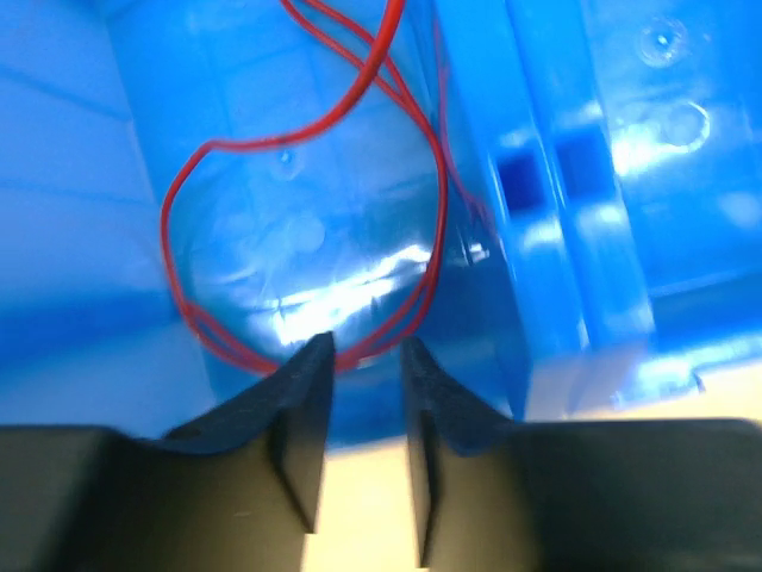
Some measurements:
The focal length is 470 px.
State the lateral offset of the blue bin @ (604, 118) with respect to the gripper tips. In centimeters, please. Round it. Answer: right 4 cm
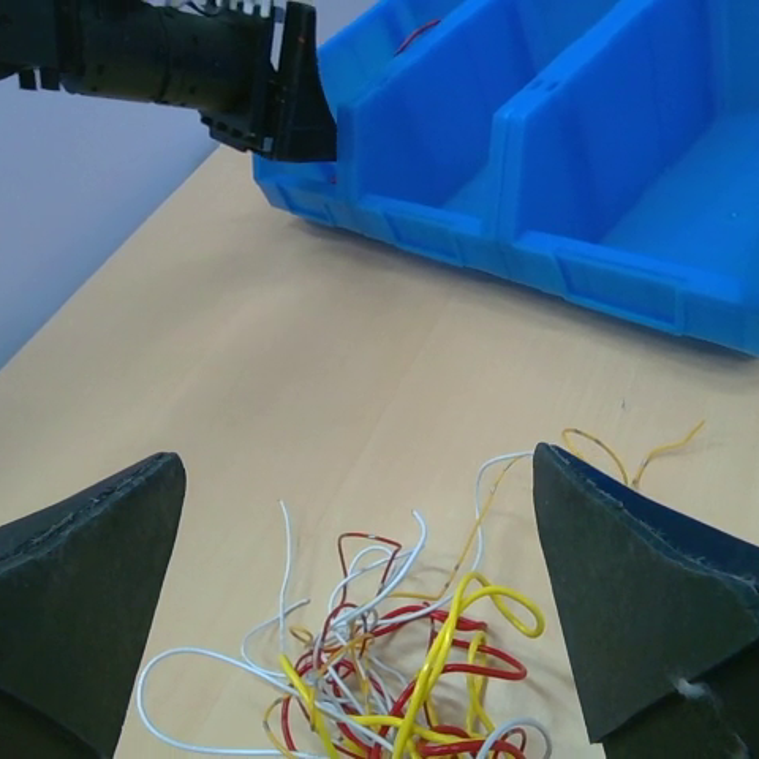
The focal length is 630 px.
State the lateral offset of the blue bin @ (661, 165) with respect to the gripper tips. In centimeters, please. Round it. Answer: right 20 cm
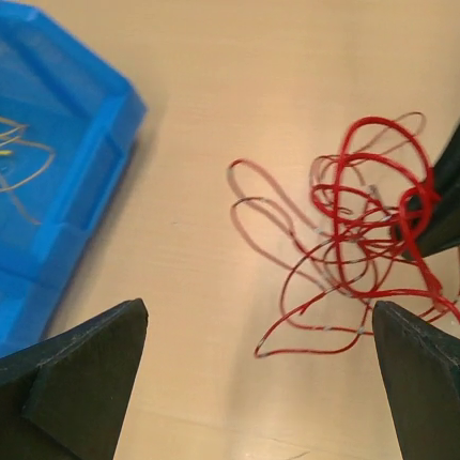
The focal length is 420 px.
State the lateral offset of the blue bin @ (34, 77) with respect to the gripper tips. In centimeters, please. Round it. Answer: left 17 cm
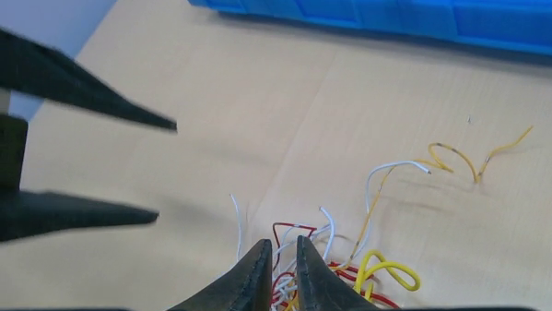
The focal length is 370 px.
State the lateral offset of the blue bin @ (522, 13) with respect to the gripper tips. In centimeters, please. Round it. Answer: right 15 cm
